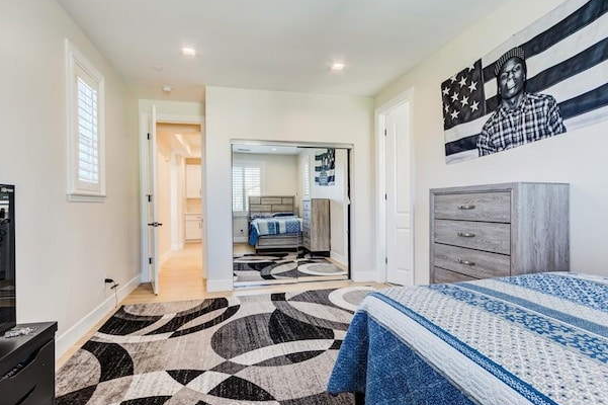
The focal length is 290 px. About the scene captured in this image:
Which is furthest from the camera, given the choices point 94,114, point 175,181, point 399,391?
point 175,181

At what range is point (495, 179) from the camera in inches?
89.6

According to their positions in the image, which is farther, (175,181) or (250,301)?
(175,181)

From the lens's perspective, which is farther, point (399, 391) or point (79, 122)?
point (79, 122)

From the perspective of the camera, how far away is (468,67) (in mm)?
2508

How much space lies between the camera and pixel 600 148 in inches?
64.1

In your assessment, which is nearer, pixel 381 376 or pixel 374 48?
pixel 381 376

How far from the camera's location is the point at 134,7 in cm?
215

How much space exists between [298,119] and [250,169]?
0.96 metres

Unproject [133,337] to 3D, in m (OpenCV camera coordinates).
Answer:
(-1.37, 1.08, 2.31)

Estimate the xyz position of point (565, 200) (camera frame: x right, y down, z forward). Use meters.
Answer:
(1.55, -0.01, 1.74)

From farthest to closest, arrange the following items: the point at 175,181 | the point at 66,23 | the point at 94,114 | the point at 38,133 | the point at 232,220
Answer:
1. the point at 175,181
2. the point at 232,220
3. the point at 94,114
4. the point at 66,23
5. the point at 38,133

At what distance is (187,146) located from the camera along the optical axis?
6.30 metres

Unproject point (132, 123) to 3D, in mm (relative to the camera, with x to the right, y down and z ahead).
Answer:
(-2288, -1056, 3827)

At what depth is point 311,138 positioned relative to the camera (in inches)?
154

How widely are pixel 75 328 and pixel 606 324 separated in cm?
306

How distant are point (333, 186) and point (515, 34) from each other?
2.67 m

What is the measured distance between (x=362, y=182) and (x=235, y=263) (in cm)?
215

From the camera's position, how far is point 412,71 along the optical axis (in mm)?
3253

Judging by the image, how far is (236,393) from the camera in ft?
5.29

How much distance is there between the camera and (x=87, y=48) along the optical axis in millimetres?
2541

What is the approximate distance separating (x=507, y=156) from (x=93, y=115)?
3.55 metres

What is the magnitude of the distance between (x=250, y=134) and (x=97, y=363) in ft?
8.97
